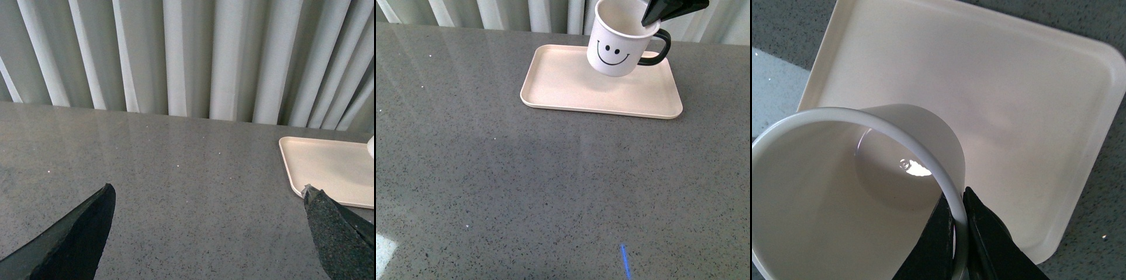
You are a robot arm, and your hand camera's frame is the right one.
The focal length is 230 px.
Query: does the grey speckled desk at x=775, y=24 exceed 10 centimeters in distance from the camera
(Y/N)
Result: Y
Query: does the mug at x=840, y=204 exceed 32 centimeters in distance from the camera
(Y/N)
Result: N
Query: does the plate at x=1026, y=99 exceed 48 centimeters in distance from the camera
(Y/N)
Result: N
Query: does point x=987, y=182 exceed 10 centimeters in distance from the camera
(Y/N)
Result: Y
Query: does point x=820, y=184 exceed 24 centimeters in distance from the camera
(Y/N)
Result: N
